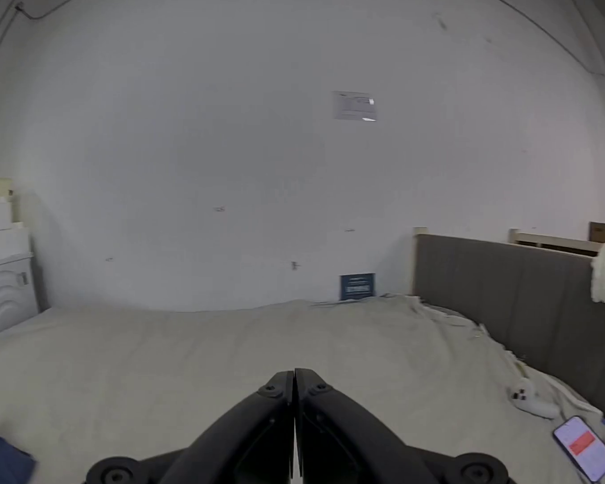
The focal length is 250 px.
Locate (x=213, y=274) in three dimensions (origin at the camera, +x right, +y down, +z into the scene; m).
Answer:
(-0.422, 0.148, 1.145)

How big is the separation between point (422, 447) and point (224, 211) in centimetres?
112.0

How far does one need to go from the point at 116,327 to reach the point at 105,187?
28.83 inches

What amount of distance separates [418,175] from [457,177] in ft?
0.88

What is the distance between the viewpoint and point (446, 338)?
0.65 m

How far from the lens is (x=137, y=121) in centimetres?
104.3

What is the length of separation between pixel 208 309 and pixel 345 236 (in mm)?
754

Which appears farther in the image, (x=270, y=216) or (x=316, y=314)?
(x=270, y=216)

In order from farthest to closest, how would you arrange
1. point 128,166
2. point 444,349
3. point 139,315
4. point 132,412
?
1. point 128,166
2. point 139,315
3. point 444,349
4. point 132,412

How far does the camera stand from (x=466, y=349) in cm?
56.4

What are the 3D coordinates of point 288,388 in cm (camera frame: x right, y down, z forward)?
(-0.5, 5.5, 8.5)

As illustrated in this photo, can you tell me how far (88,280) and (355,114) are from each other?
168.1 cm

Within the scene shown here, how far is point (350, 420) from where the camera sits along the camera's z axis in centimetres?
6.2

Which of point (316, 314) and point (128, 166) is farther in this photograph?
point (128, 166)

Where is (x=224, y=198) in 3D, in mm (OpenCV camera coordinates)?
(-361, -204, 1130)

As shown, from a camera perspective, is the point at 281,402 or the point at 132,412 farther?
the point at 132,412

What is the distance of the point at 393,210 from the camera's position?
121.7 centimetres

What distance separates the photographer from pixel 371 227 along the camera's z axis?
1.21 metres

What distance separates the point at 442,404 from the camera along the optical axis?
0.39 metres

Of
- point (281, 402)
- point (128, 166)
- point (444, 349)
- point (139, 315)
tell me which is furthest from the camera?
point (128, 166)

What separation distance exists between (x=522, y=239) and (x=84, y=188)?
2.62 m

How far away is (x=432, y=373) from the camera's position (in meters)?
0.50

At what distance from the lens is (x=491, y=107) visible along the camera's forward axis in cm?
122.9
